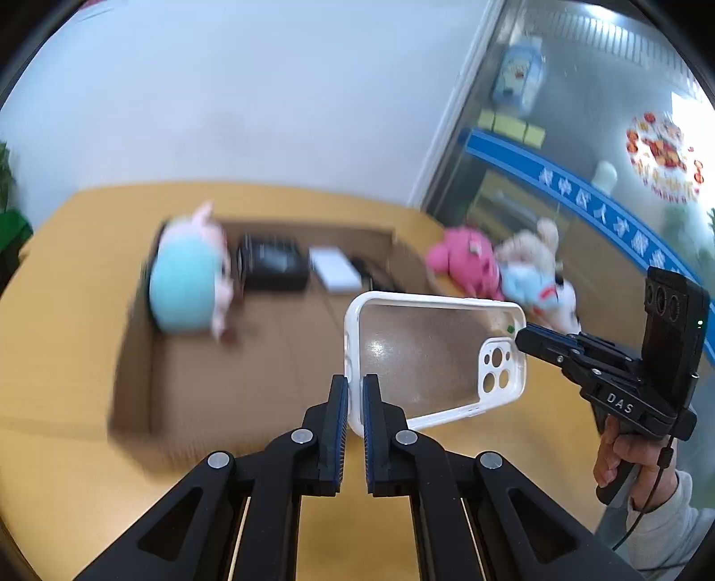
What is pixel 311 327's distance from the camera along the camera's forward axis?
375 mm

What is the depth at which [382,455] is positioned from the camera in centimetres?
7.5

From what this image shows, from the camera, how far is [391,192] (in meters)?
1.050

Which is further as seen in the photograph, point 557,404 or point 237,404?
point 557,404

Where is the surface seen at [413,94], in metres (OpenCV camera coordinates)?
(0.203, -0.780, 0.760)

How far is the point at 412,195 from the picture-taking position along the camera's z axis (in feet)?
3.592

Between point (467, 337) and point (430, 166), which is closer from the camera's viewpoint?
point (467, 337)

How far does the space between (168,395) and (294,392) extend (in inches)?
5.57

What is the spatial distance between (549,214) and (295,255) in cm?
82.0

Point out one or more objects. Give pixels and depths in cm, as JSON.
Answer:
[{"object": "black box", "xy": [273, 264], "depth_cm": 38.3}, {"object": "pink plush", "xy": [465, 264], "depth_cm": 59.4}, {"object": "teal plush", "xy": [188, 282], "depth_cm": 25.3}, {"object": "open cardboard box", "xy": [134, 358], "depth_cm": 18.8}]

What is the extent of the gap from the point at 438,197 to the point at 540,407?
0.977 metres

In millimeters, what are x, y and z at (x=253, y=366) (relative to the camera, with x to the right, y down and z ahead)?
(-120, 65, 296)

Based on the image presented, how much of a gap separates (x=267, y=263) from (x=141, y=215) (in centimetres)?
40.9

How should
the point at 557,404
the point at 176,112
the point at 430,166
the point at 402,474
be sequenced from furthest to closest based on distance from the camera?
the point at 430,166, the point at 176,112, the point at 557,404, the point at 402,474

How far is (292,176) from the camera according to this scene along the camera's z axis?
0.836 metres

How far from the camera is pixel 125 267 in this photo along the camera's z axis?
0.335 m

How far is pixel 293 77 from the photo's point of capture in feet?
1.930

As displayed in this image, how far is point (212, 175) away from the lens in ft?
2.331
